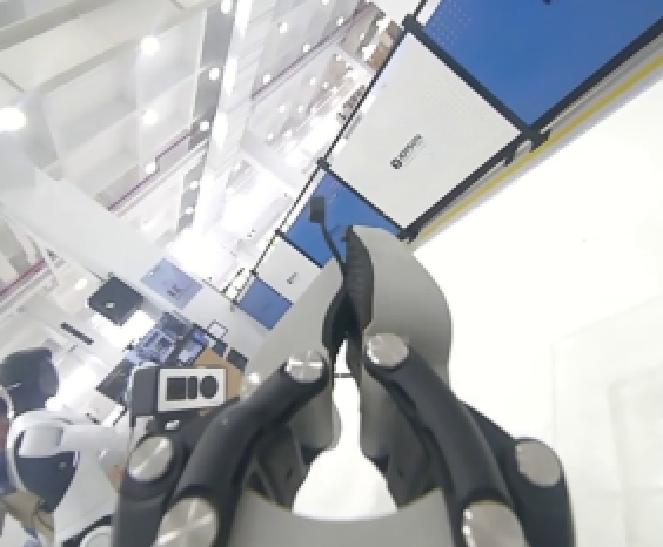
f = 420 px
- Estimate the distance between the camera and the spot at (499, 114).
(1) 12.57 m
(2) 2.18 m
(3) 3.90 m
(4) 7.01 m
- (2)
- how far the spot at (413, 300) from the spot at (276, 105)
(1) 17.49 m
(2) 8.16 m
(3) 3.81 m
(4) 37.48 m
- (2)
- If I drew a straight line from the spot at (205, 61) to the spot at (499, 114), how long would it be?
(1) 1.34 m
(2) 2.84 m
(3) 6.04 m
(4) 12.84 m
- (3)
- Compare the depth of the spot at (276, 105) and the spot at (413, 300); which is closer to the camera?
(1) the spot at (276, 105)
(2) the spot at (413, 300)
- (2)
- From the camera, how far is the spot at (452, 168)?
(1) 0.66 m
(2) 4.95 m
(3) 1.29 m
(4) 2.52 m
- (4)
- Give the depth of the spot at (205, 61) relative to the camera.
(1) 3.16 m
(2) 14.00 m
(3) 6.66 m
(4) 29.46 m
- (3)
